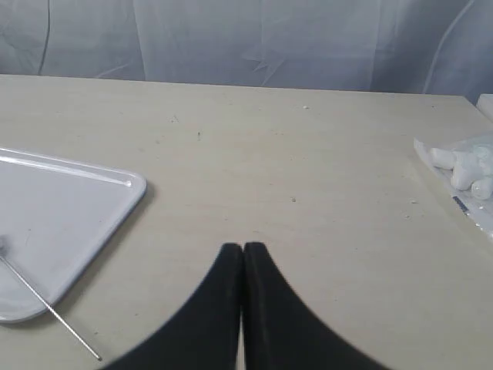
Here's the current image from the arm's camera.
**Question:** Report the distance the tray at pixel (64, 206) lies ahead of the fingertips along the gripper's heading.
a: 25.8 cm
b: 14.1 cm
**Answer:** a

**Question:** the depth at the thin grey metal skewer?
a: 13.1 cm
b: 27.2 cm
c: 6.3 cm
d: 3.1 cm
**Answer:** b

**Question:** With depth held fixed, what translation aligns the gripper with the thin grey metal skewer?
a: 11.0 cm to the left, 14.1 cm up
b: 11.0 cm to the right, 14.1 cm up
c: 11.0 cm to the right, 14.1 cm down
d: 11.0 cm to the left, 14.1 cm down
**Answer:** d

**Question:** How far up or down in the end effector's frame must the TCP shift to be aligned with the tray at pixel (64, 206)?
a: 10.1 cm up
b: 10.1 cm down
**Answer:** b

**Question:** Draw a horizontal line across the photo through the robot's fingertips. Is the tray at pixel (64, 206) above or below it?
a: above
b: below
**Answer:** a

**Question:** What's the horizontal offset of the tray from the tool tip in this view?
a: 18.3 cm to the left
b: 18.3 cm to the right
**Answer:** a

